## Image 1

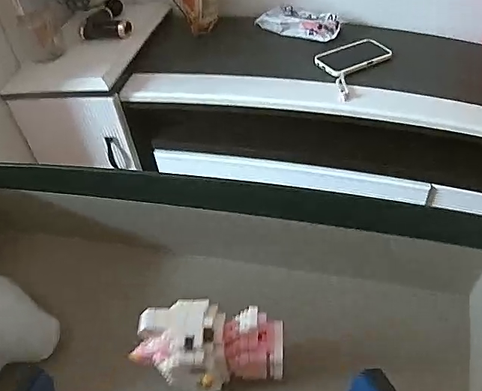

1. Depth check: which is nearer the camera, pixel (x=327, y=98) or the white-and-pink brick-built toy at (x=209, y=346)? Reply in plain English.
The white-and-pink brick-built toy at (x=209, y=346), by the look of it.
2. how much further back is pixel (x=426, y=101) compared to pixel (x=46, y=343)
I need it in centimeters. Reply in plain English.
About 61.4 cm further away.
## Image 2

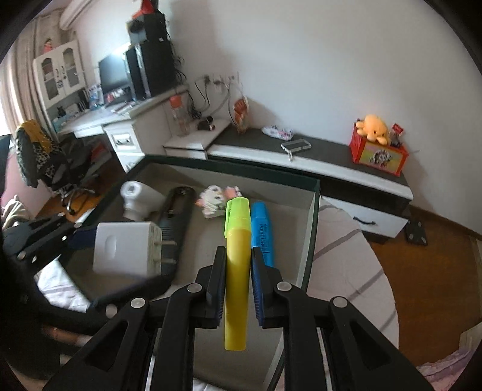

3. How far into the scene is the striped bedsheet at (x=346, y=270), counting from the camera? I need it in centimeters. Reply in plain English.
That's 17.3 cm.
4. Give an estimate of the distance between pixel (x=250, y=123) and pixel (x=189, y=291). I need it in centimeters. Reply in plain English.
Approximately 117.1 cm.
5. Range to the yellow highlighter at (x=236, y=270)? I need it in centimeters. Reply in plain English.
9.6 cm, roughly.
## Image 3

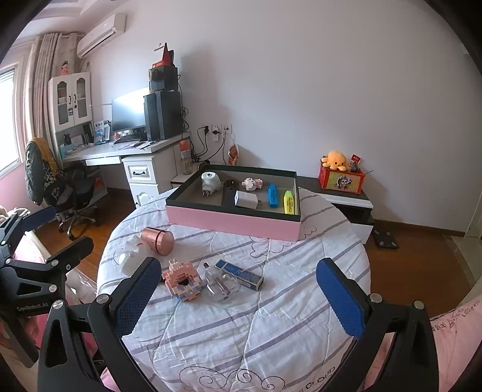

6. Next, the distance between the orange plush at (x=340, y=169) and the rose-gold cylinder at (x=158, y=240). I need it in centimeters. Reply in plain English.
Just about 118.6 cm.
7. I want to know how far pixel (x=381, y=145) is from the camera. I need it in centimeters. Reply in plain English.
Somewhere near 107.2 cm.
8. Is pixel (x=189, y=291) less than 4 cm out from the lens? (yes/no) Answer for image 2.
no
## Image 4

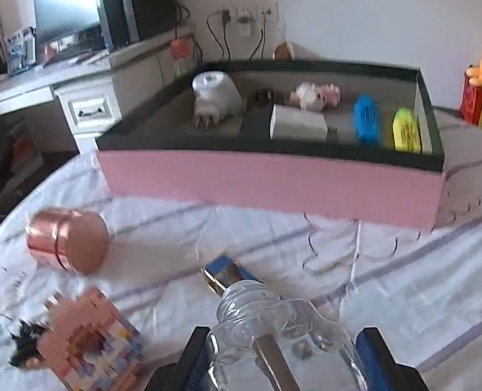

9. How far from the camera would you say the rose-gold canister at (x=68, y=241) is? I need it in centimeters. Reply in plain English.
I'd say 20.5 cm.
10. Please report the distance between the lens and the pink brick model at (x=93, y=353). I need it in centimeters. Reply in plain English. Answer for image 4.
Maybe 14.4 cm.
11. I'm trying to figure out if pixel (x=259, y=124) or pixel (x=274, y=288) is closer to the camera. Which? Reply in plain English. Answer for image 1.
Pretty sure it's pixel (x=274, y=288).
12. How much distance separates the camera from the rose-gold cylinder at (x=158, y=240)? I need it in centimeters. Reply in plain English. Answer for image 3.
Roughly 28.7 cm from the viewpoint.
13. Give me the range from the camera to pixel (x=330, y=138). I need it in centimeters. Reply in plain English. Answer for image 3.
It's 118.3 cm away.
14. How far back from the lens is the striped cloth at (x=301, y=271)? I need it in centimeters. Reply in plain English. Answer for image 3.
Close to 26.8 cm.
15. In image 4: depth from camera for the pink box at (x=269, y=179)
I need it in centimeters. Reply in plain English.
23.7 cm or so.
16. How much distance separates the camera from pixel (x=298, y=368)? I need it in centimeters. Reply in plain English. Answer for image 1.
About 17.9 cm from the camera.
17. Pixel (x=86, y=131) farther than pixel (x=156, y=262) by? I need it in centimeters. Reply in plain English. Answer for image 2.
It's 76.8 cm farther away.
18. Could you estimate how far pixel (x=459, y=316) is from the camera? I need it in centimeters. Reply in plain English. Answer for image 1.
18.7 cm, roughly.
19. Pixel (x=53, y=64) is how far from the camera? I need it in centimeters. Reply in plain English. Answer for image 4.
I'd say 136.2 cm.
